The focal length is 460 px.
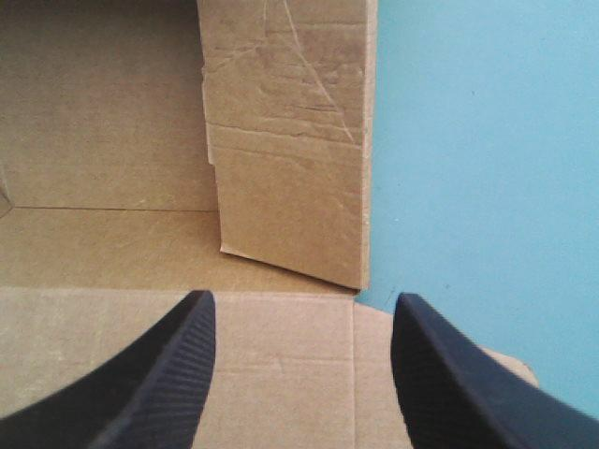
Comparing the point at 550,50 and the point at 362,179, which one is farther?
the point at 550,50

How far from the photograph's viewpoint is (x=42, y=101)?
34.5cm

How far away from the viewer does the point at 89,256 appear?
13.84 inches

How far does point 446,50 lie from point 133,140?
27.7cm

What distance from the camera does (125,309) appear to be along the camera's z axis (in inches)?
13.06

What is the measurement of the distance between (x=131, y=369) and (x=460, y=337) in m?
0.064

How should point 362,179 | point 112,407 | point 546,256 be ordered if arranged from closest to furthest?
1. point 112,407
2. point 362,179
3. point 546,256

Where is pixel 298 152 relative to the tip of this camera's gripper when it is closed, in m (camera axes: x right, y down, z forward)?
(-0.002, -0.059, 0.128)

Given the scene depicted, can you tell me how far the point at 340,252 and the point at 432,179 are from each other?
0.431 ft

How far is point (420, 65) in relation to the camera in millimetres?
405

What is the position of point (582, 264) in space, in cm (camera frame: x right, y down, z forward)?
(19.6, 4.3, 32.3)

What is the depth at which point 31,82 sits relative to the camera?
13.37 inches

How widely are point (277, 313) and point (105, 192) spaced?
0.562 ft

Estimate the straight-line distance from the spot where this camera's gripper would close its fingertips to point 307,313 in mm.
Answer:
201

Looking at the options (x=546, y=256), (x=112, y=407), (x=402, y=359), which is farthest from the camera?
(x=546, y=256)

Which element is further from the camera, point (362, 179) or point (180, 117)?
point (180, 117)

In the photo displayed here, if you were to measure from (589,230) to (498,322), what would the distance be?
9.8 cm

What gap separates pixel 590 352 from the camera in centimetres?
29.8

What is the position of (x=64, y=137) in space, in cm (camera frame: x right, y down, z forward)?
(-17.9, -5.0, 35.6)

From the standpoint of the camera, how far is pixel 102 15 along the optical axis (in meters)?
0.317

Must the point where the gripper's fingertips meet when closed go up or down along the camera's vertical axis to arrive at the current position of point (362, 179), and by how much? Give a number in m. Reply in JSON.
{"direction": "up", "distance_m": 0.044}

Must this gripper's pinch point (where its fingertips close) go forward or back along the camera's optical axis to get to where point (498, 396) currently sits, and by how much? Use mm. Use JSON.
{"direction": "back", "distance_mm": 48}

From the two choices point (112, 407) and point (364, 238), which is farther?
point (364, 238)

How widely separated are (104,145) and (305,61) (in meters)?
0.202

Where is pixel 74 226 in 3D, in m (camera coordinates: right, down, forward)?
(-0.175, 0.019, 0.364)

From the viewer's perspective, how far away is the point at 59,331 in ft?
1.081

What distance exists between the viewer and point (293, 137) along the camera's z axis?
248 millimetres
